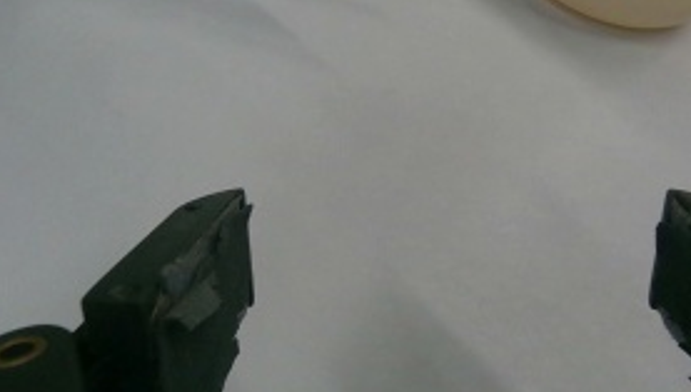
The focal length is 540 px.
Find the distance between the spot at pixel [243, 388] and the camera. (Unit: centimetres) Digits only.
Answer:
13.0
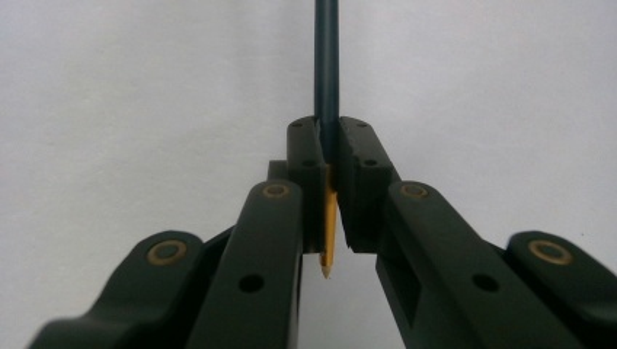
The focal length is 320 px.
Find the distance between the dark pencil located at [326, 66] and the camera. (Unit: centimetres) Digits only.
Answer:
9.7
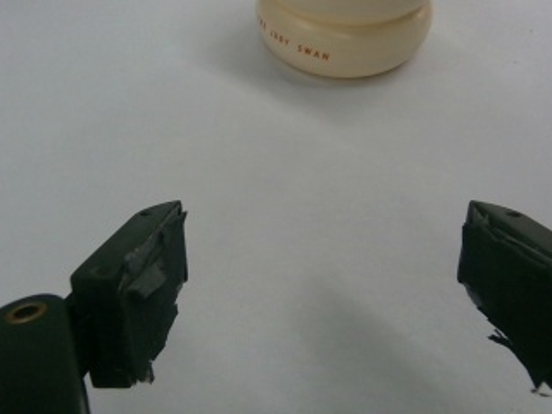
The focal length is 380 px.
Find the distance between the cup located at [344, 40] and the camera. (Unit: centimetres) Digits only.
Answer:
18.7
